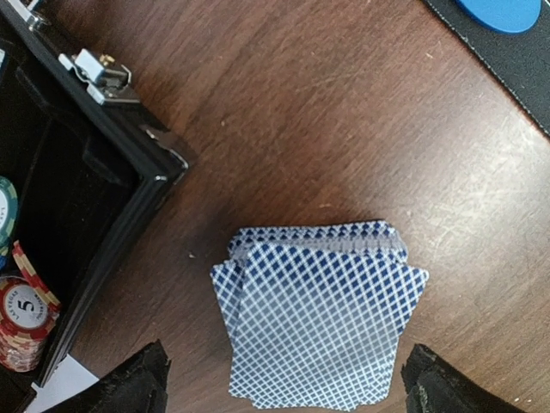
### Looking at this photo, what's the depth of the open black case near column 94, row 198? No need to be exact.
The open black case near column 94, row 198 appears at a camera distance of 106 mm.

### What depth would a depth sensor at the camera report for the point at column 191, row 68? No need to be exact.
From the viewpoint of this photo, the point at column 191, row 68 is 93 mm away.

### How much distance separates the camera from the point at column 88, row 343? No need to be exact.
From where the picture was taken, the point at column 88, row 343 is about 148 mm away.

### From the camera, how far is the point at column 62, row 30? No need to be exact.
The distance from the camera to the point at column 62, row 30 is 82 mm.

